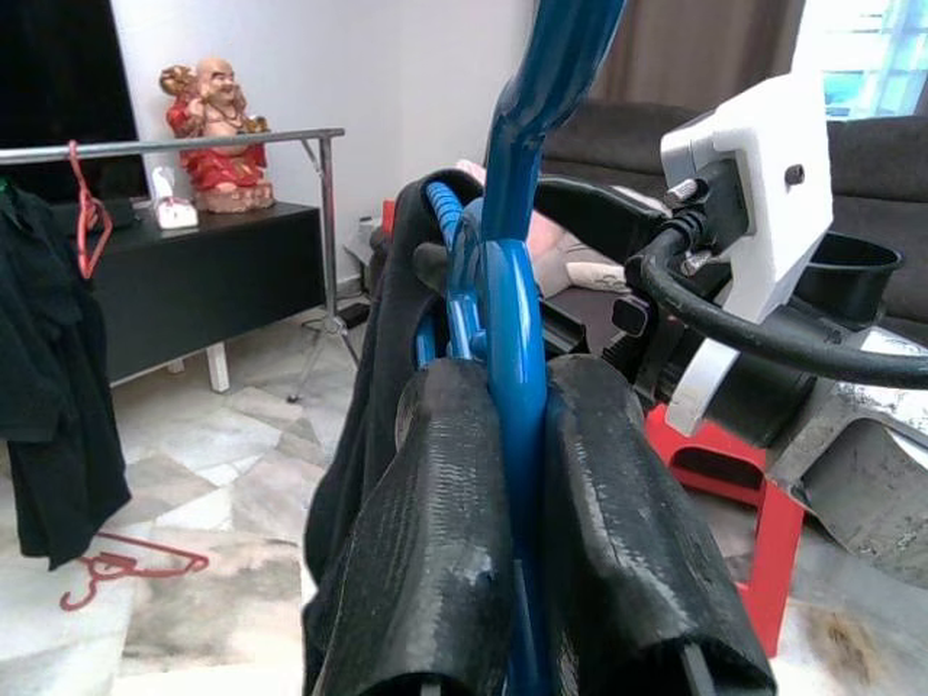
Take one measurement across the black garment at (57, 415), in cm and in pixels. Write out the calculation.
True span ≈ 59.2 cm
Opposite edges: (23, 192), (78, 553)
Span in pixels = sqrt((78 - 23)^2 + (553 - 192)^2) = 365 px
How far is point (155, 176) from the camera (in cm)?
144.5
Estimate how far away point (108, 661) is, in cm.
93.9
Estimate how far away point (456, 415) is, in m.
0.07
